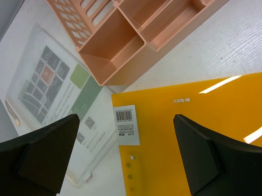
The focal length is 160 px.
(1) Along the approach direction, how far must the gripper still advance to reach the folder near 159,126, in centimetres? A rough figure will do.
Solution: About 5 cm, forward only.
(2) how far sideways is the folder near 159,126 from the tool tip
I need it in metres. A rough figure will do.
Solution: Roughly 0.05 m right for the folder near 159,126.
